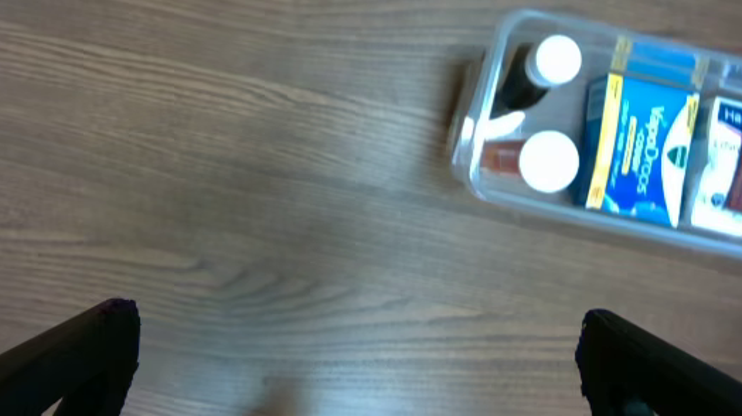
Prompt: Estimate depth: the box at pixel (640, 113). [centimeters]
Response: Roughly 37 centimeters.

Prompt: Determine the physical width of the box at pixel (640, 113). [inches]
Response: Roughly 3 inches.

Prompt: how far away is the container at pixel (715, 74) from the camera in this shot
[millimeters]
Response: Roughly 333 millimeters.

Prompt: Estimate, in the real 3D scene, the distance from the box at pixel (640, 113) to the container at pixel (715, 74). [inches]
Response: Roughly 2 inches.

